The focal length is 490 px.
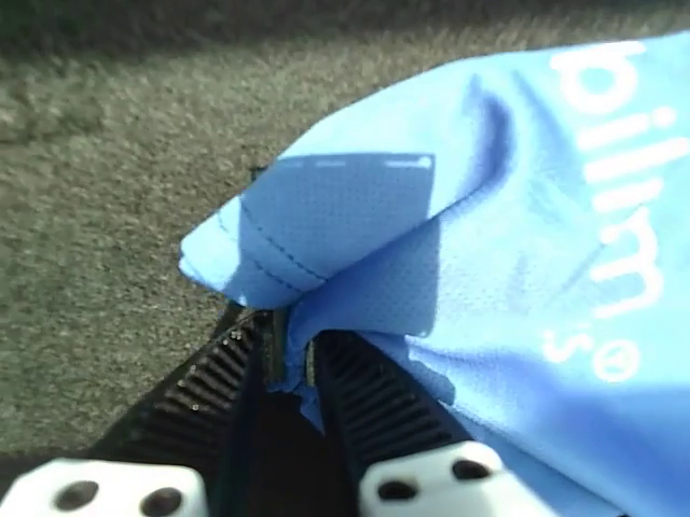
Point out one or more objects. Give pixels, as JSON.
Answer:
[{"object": "blue shirt", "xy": [473, 215]}]

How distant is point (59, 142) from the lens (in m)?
0.132

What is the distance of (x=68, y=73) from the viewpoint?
0.128m

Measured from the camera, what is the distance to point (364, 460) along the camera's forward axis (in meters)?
0.084

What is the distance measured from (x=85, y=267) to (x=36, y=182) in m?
0.027

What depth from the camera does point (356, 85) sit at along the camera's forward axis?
125mm

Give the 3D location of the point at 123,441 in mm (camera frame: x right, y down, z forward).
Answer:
(-37, 32, 83)

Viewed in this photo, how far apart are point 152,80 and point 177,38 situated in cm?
1.2

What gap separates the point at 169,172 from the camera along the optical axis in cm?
13.2

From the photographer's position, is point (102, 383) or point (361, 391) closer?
point (361, 391)

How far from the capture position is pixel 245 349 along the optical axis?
11.3 cm

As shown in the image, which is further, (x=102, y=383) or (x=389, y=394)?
(x=102, y=383)

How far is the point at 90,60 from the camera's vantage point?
0.415ft

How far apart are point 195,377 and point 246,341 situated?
0.67 inches

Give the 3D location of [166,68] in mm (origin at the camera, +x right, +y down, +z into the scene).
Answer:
(-46, -48, 126)

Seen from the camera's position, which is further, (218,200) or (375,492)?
(218,200)

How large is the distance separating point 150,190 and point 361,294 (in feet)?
0.212

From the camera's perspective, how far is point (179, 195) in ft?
0.438
